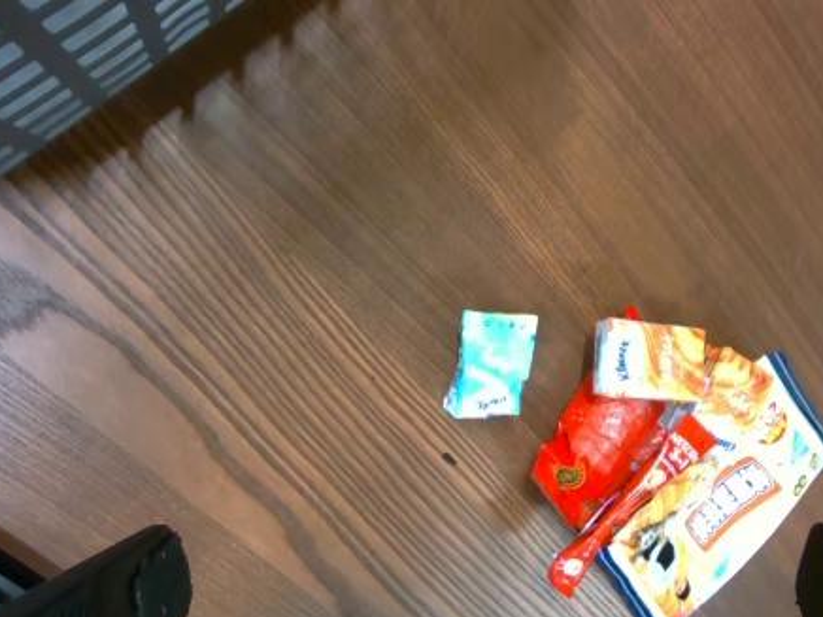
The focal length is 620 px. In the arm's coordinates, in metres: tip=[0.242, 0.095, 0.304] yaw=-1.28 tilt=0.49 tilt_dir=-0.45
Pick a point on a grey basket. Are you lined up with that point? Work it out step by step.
Grey basket: pixel (8, 66)
Where the gripper would land: (325, 344)
Error right in the picture ≈ -0.115 m
Error up in the picture ≈ 0.115 m
Picture right, in the arm's axes = (cos(yaw), sin(yaw)) = (cos(-1.28), sin(-1.28)) = (0.287, -0.958)
Picture up, in the arm's axes = (-sin(yaw), cos(yaw)) = (0.958, 0.287)
Move = error right × picture right + error up × picture up = -0.115 × (0.287, -0.958) + 0.115 × (0.958, 0.287) = (0.077, 0.143) m
Target = tip + move = (0.242, 0.095) + (0.077, 0.143) = (0.319, 0.238) m
Length of the move = √(0.077² + 0.143²) = 0.162 m
Lined up (within 0.02 m)? 0.162 ≥ 0.02, so no
